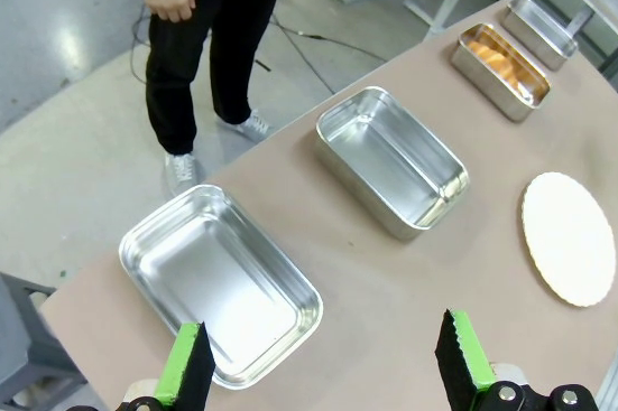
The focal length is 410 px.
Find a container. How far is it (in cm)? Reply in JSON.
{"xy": [205, 267], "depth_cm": 42.8}
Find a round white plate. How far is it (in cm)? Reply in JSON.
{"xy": [566, 227], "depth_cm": 54.4}
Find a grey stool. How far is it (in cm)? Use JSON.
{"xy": [6, 364], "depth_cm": 70.5}
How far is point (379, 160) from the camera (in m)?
0.525
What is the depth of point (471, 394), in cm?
10.1
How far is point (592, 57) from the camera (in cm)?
229.6
